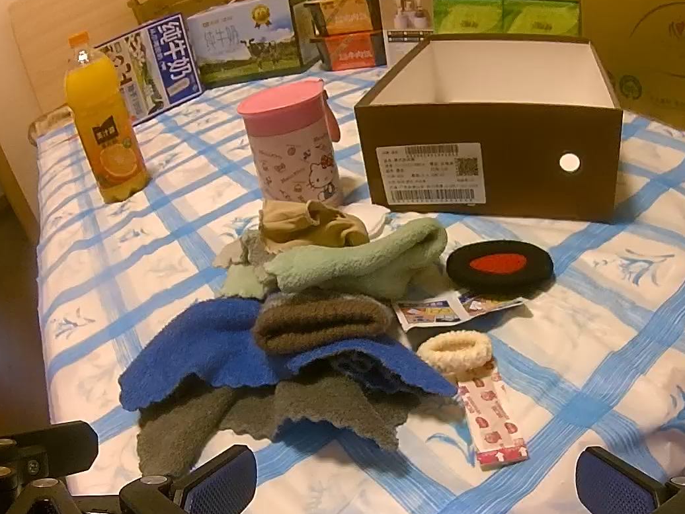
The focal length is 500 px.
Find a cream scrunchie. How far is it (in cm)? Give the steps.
Location: (455, 353)
Edge pixels: (425, 362), (490, 341)
Span in the image = √((490 − 425)² + (362 − 341)²) = 68 px
Real span ≈ 4.7 cm
Depth = focal length × real span ÷ span in the image = 500 × 4.7 ÷ 68 = 34.6 cm
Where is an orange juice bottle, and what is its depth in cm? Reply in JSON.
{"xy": [92, 87], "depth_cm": 53.3}
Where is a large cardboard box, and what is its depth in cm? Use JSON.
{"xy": [477, 123], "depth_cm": 41.2}
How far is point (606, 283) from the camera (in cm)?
39.2
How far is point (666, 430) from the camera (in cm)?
28.9
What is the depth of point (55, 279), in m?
0.505
